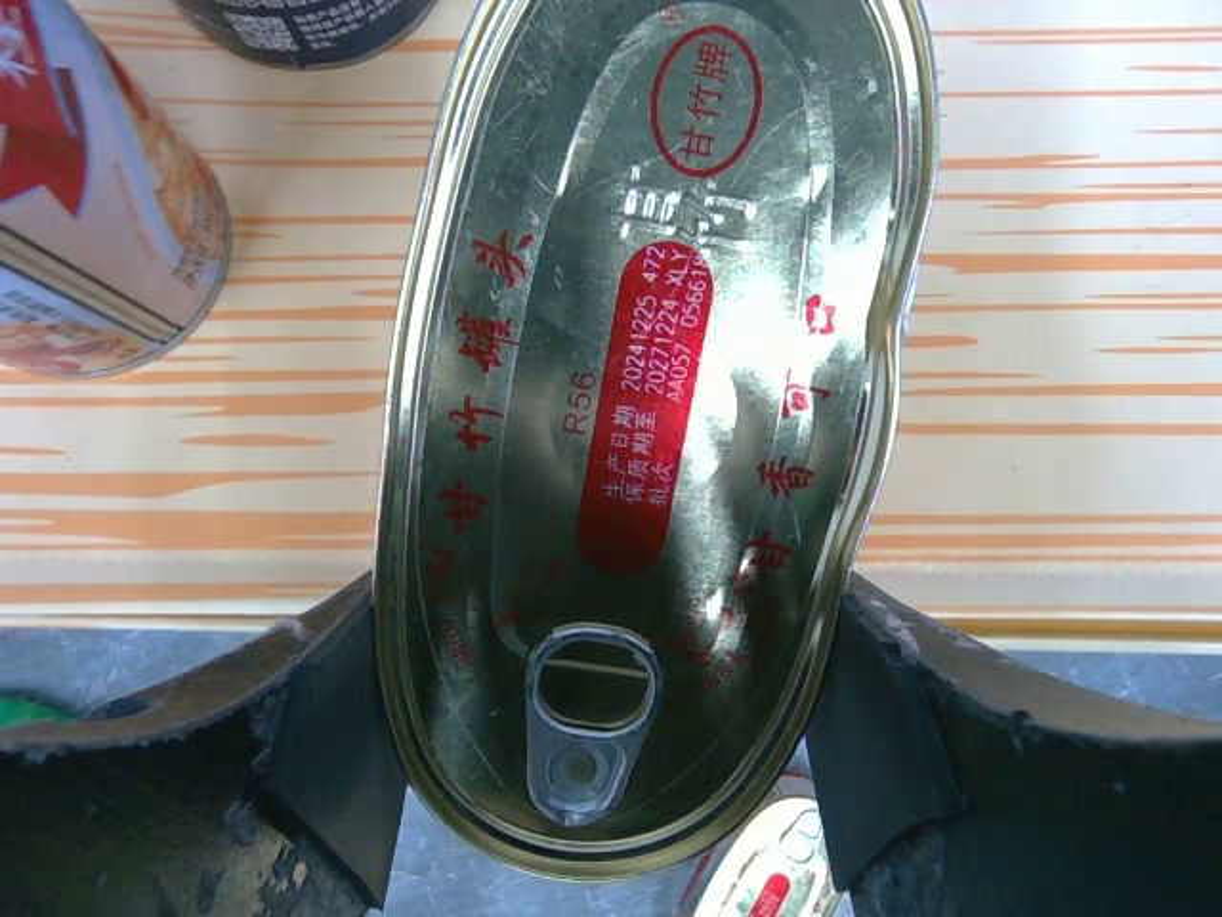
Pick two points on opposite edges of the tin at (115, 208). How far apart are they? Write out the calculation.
Real span ≈ 6.3 cm
Edge pixels: (115, 60), (115, 371)
Apparent span = 371 - 60 = 311 px
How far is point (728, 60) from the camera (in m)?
0.107
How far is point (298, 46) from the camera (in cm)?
16.6
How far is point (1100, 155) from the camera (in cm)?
17.2
